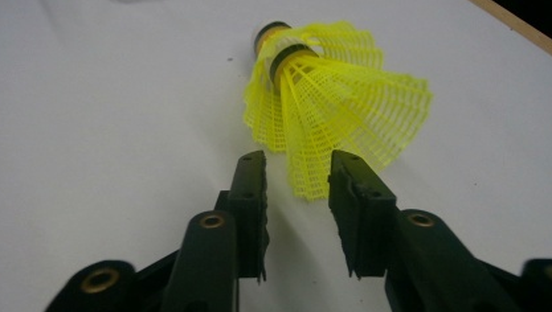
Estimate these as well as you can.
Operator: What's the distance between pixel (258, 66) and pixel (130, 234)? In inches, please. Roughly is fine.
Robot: Approximately 3 inches.
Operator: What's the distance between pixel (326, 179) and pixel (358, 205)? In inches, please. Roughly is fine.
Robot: Approximately 2 inches.
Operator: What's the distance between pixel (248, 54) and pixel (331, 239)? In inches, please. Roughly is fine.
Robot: Approximately 5 inches.
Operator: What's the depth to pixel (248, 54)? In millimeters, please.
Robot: About 184 millimeters from the camera.
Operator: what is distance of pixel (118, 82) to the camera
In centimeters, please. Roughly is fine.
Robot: 15 centimeters.
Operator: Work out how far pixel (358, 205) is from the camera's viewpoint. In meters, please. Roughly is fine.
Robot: Somewhere near 0.08 meters.
